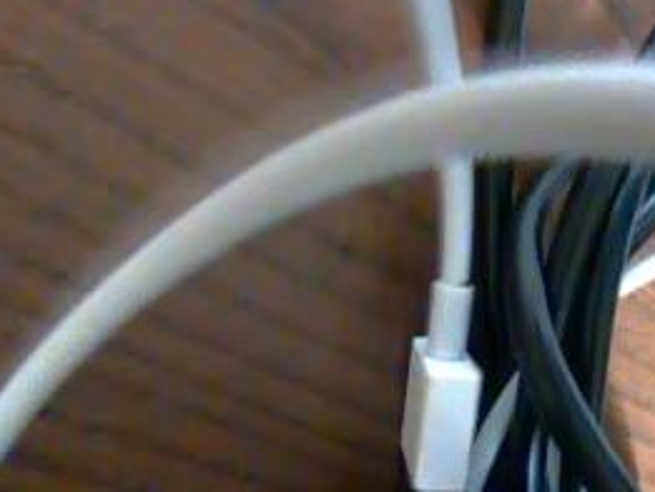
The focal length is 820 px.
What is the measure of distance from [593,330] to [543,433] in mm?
15

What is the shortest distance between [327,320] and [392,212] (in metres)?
0.014

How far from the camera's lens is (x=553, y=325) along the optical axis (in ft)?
0.326

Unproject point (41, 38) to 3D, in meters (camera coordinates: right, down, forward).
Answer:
(-0.024, -0.018, 0.073)

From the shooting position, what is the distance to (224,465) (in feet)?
0.289

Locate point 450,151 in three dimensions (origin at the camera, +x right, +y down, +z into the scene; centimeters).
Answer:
(1.4, -1.1, 9.4)

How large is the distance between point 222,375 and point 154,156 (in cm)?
2.3

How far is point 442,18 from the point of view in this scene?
0.309 ft

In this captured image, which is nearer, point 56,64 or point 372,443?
point 56,64

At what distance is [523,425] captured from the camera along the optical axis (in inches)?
3.95

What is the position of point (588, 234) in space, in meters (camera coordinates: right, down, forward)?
(0.033, -0.001, 0.101)

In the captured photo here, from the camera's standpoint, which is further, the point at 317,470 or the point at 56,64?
the point at 317,470

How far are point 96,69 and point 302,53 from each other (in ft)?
0.069

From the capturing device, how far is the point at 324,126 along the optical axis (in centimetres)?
8.9

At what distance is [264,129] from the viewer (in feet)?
0.279

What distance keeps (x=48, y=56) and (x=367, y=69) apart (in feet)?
0.108

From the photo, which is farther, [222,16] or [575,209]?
[575,209]

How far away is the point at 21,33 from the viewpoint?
7.2cm

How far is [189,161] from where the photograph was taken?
0.267 feet

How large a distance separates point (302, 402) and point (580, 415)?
35 mm

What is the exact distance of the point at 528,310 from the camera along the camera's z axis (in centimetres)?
9.7
